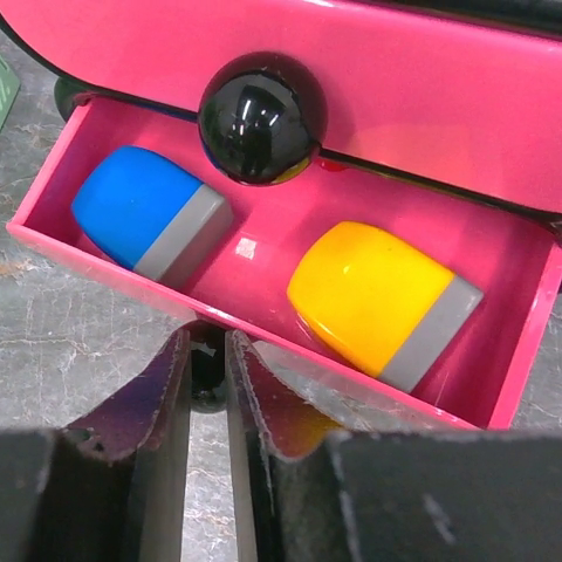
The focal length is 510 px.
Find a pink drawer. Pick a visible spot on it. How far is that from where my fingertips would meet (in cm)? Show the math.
Where the fingertips would meet: pixel (207, 339), depth ≈ 15.0 cm
Pink drawer: pixel (486, 242), depth ≈ 17.8 cm
Ahead = object depth - fingertip depth = 17.8 - 15.0 = 2.8 cm
Right of the fingertips ≈ 9.8 cm
Down from the fingertips ≈ -3.1 cm
Straight-line distance = sqrt(ahead^2 + right^2 + down^2) = sqrt(2.8^2 + 9.8^2 + (-3.1)^2) = 10.7 cm
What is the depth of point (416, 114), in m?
0.115
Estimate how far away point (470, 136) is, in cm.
11.5
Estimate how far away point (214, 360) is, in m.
0.151
